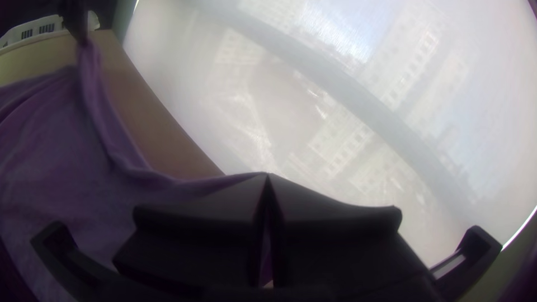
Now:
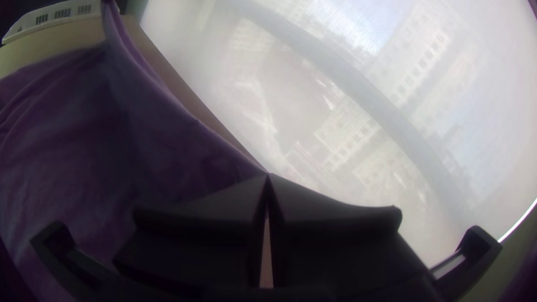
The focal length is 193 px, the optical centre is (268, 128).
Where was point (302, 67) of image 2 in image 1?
[293, 79]
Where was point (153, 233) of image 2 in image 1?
on the gripper
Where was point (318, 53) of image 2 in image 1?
[310, 63]
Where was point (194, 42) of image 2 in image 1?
[177, 56]
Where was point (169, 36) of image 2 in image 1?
[152, 51]
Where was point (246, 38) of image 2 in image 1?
[231, 50]
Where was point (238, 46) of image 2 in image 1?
[223, 59]
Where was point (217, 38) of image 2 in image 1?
[200, 51]
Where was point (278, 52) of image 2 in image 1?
[266, 63]
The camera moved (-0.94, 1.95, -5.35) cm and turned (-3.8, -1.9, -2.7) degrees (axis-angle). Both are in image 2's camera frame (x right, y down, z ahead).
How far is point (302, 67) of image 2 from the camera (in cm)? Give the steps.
Same point in image 1: (293, 79)
Lens distortion: small
Corrected for the turn = (293, 79) rotated by (3.8, 1.9, 2.7) degrees = (303, 66)
Shift in x = 303 - 302 = 1 px, too small to triangulate
Depth: about 48.9 cm
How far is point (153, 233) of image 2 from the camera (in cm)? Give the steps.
Same point in image 1: it moves with the camera, so can't triangulate
Depth: about 3.7 cm
